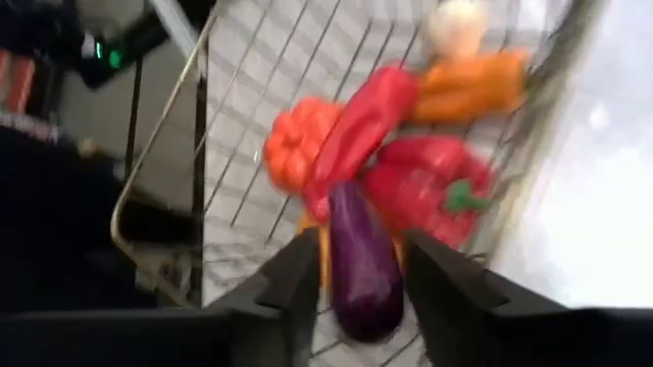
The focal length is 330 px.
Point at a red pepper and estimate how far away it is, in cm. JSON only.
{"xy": [429, 184], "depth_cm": 19.0}
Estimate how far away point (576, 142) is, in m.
0.22
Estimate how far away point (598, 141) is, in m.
0.21
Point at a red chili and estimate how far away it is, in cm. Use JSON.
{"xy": [357, 122], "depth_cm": 21.8}
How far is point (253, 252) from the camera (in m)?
0.32
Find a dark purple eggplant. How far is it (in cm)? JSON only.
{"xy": [362, 259], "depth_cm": 9.8}
